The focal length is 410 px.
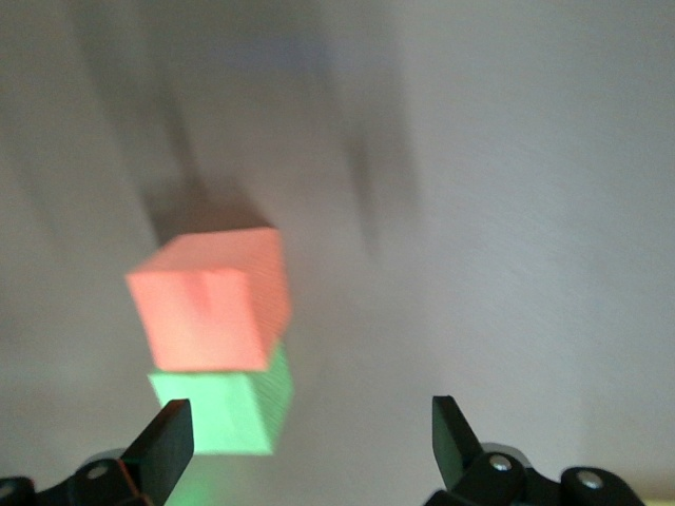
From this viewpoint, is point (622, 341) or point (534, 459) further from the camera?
point (534, 459)

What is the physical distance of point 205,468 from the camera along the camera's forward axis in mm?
343

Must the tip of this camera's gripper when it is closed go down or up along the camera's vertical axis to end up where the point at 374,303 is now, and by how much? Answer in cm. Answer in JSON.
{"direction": "up", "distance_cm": 2.9}

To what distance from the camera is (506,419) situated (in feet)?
0.90

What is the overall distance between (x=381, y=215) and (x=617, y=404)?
0.637 feet

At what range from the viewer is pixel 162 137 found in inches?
9.24

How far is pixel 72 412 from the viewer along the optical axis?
343 millimetres

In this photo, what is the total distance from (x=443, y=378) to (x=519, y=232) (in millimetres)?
109

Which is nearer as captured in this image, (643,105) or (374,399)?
(643,105)

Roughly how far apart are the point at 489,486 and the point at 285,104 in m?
0.19

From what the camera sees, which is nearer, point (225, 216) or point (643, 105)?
point (643, 105)

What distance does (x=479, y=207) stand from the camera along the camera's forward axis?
22.4 cm

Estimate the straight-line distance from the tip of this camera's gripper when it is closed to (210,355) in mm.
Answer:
79

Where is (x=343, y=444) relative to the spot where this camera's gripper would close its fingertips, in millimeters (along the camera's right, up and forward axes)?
(13, -84, 143)

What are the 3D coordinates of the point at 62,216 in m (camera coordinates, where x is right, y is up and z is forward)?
(-0.185, 0.025, 0.269)

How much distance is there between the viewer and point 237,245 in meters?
0.23

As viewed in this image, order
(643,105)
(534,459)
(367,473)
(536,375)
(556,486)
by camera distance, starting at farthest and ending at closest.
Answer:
(367,473) → (534,459) → (536,375) → (643,105) → (556,486)

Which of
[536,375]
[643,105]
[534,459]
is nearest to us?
[643,105]

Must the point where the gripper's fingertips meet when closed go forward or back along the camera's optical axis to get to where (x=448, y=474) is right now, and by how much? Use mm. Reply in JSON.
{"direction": "back", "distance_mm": 39}

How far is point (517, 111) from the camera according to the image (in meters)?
0.20

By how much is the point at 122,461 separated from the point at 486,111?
8.20 inches

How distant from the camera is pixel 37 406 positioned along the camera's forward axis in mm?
348

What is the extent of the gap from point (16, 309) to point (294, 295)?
0.22 metres

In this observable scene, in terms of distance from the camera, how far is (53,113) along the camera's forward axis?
241mm

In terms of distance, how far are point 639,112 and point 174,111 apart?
0.24 m

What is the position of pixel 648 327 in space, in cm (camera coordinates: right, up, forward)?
(17.9, -4.2, 23.4)

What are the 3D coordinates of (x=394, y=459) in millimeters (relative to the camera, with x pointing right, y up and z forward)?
(41, -153, 304)
